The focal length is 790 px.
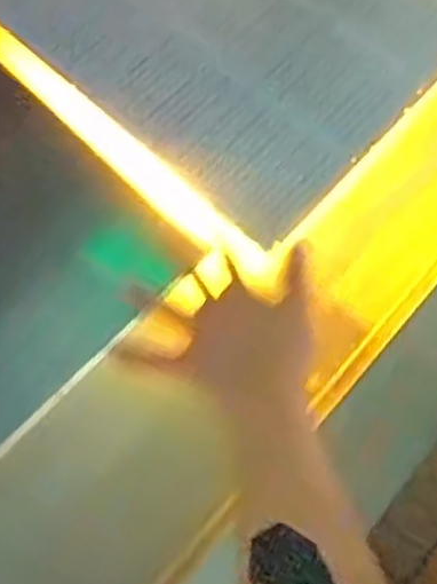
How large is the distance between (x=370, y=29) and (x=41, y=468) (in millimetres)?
507

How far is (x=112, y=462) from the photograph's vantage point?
2.152 ft

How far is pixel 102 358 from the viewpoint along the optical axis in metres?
0.646

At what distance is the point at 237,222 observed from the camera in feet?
2.302

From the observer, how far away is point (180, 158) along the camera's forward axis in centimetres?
71.9

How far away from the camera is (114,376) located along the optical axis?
0.648 metres

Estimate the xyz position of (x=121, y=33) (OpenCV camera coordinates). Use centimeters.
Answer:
(-9.8, -25.8, 76.5)

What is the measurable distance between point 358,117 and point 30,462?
415 mm

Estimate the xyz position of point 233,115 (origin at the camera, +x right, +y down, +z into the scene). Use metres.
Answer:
(0.014, -0.169, 0.740)

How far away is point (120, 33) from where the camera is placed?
765mm

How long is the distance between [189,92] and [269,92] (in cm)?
7.8

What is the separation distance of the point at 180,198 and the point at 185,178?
0.020 metres

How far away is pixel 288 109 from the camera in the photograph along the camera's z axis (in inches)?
29.32

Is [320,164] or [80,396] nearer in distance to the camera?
[80,396]

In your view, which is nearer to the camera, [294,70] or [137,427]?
[137,427]

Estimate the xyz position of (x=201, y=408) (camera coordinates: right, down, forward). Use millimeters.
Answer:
(-13, 89, 661)

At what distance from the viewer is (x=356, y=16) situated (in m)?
0.774

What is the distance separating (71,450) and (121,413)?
4.8 cm

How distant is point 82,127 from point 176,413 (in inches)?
10.90

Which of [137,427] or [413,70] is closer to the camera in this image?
[137,427]

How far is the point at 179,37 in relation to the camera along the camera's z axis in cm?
76.0
